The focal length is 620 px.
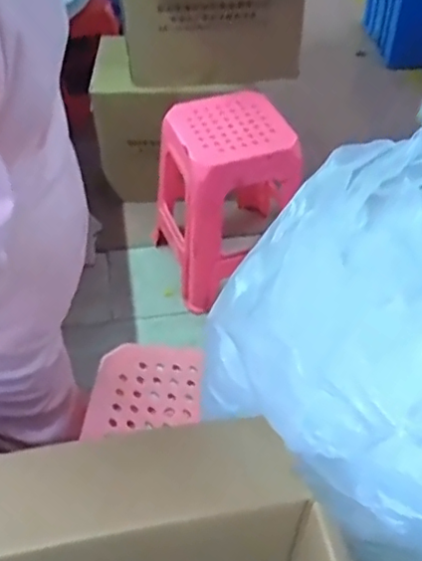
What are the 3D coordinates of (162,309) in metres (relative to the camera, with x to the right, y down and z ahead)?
(-0.145, 0.090, 1.871)

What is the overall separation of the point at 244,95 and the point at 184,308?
0.628 m

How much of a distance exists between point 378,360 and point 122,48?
162.7cm

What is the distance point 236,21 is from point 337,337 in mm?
1527

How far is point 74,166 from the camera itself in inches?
33.53

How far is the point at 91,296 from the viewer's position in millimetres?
1879

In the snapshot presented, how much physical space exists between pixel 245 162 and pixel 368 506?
3.646 feet

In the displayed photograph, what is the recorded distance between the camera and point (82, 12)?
7.536ft

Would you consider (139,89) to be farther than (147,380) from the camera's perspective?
Yes

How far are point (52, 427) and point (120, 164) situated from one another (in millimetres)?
1295

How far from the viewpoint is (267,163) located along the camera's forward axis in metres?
1.694

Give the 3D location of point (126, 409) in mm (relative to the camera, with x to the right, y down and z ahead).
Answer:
(-146, 225, 1068)

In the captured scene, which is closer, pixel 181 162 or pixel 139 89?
pixel 181 162

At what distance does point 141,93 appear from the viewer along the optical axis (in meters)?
2.031

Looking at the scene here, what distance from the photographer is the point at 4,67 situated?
502 mm

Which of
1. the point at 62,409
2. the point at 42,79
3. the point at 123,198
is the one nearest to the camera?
the point at 42,79

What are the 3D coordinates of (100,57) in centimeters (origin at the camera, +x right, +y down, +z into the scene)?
(-34.5, -69.1, 201.2)

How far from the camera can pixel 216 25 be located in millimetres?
1944

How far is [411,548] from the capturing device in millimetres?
675

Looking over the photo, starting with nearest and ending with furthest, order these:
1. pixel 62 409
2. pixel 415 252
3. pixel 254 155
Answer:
pixel 415 252 < pixel 62 409 < pixel 254 155

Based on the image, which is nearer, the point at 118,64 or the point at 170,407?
the point at 170,407

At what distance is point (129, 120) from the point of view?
2.086m

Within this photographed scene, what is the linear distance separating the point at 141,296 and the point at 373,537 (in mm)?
1309
